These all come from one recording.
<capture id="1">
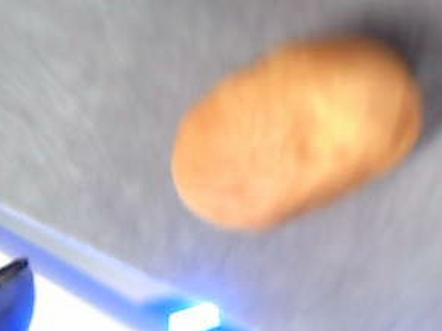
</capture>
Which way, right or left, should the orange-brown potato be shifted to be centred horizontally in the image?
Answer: Left.
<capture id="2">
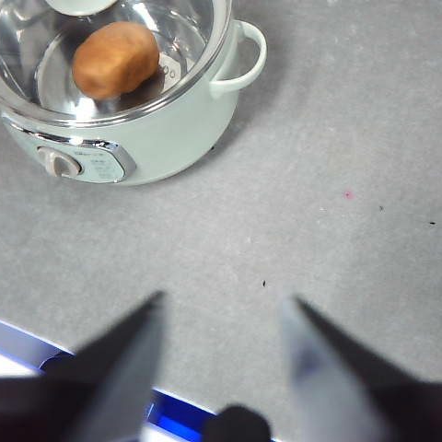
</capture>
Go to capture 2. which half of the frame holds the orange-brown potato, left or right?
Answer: Left.
